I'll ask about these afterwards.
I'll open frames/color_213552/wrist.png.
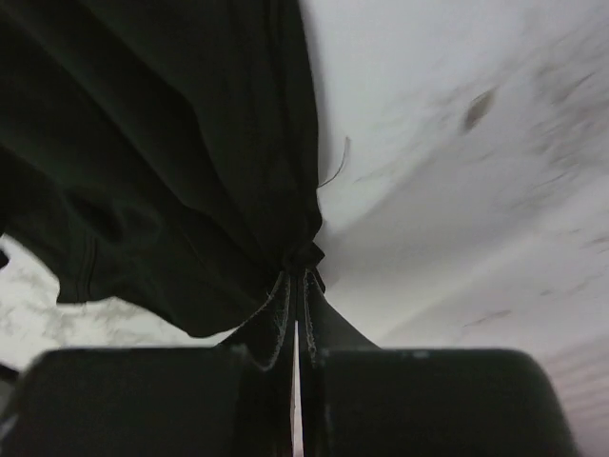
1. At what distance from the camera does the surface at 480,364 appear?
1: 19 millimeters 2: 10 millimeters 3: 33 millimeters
3
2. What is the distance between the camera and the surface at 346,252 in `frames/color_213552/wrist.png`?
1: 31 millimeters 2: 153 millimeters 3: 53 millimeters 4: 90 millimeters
2
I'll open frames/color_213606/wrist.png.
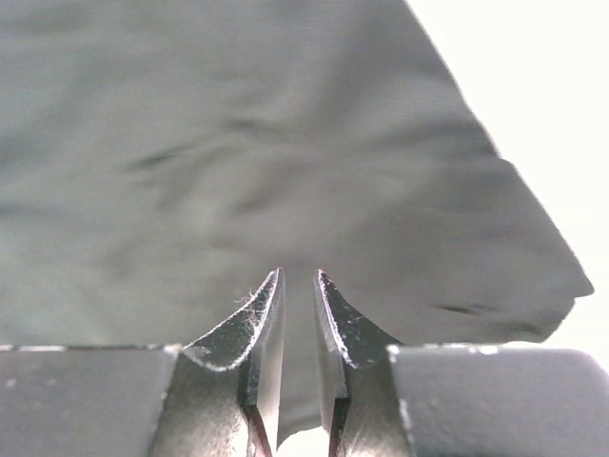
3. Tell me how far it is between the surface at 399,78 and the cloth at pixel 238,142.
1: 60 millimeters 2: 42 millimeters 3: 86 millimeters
3
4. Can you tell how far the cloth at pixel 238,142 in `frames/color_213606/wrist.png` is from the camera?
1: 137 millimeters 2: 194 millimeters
2
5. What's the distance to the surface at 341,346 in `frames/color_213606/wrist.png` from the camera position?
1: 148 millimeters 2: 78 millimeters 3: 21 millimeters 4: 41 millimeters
2
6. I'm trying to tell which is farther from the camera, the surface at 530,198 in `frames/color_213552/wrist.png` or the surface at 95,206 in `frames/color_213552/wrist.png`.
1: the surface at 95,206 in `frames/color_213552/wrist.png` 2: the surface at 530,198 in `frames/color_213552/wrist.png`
1
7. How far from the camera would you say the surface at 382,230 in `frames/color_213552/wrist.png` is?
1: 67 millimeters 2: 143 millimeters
2
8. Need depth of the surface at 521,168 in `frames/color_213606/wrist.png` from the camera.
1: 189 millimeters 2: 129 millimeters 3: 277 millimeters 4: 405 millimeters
1
